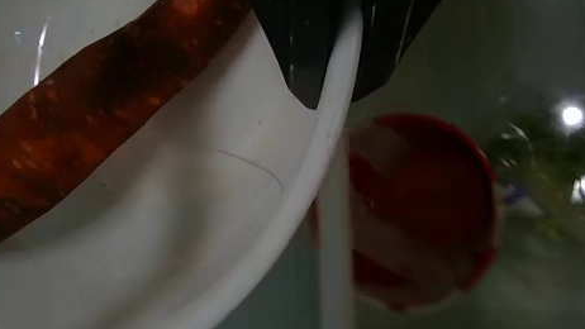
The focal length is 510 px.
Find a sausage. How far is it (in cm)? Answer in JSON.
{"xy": [31, 157], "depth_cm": 12.7}
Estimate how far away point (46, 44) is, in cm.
16.7
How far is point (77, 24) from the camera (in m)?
0.164
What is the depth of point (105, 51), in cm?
12.4
